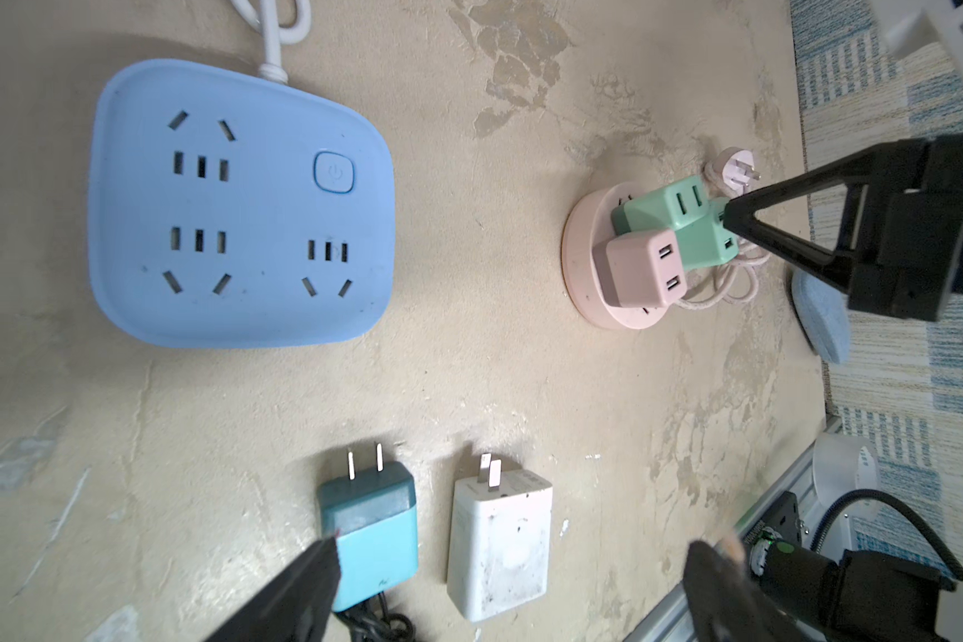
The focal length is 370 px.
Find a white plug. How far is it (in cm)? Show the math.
Pixel: (502, 504)
Opposite edges: (450, 536), (549, 542)
Apparent size = sqrt((549 - 450)^2 + (542 - 536)^2) = 99 px
True size: about 5.7 cm
Distance = focal length * true size / apparent size = 370 * 5.7 / 99 = 21.3 cm
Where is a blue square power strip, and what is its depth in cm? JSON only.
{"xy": [242, 221], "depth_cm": 13.2}
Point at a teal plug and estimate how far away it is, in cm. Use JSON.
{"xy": [365, 501], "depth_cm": 16.6}
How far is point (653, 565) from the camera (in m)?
0.332
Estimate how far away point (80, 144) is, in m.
0.130
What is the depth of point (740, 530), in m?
0.408
